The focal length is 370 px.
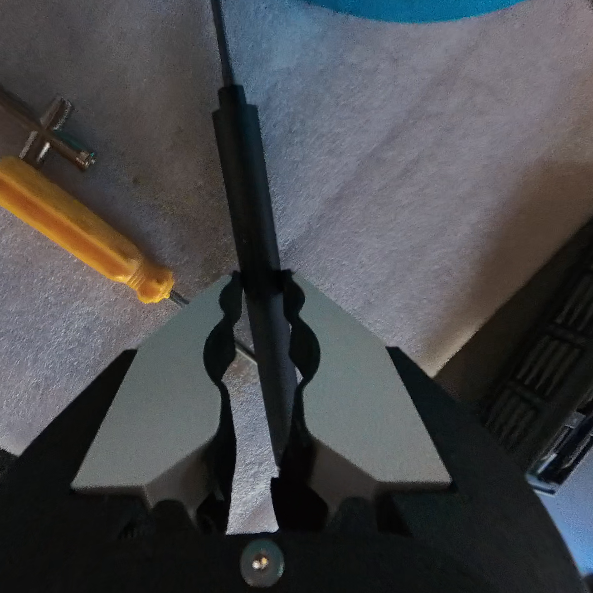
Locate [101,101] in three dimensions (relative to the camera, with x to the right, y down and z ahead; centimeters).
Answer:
(-7.1, -7.0, 12.9)

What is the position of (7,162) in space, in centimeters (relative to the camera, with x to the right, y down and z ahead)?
(-9.6, -4.4, 11.5)

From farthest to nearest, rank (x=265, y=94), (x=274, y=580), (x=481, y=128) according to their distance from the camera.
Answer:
(x=481, y=128) → (x=265, y=94) → (x=274, y=580)

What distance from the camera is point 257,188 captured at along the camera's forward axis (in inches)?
5.24

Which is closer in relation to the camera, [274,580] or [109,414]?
[274,580]

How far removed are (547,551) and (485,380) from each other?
7.04 inches

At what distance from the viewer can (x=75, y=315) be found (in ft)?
0.482

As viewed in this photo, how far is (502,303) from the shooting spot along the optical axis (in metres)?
0.203

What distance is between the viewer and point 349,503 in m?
0.060

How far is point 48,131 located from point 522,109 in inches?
7.60

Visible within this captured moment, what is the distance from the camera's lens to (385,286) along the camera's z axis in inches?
7.16

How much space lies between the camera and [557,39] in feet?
0.551

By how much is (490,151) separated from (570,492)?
0.830 feet

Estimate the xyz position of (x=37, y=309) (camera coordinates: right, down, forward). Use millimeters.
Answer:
(-108, 6, 142)

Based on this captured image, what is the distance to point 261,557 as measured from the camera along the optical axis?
0.166 feet

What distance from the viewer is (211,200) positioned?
0.149 meters

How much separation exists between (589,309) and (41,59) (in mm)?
258

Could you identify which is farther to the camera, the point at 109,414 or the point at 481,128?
the point at 481,128

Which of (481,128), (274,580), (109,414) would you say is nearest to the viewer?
(274,580)

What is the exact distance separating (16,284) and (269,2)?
0.143 metres

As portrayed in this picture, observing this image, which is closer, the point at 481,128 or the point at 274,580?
the point at 274,580

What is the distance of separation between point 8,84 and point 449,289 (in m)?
0.202

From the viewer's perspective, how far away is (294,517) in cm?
17.2
